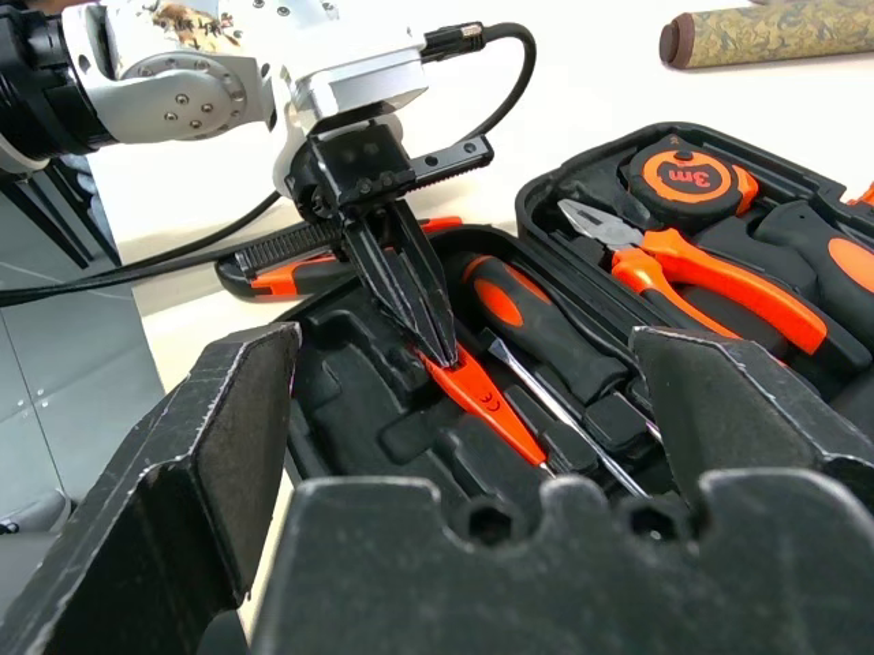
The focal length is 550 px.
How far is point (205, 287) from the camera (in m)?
0.298
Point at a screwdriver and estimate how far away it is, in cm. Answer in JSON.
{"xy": [466, 382], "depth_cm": 21.8}
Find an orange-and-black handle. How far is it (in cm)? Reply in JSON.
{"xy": [516, 307], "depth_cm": 23.6}
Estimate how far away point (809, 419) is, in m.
0.062
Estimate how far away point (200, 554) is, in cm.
6.2
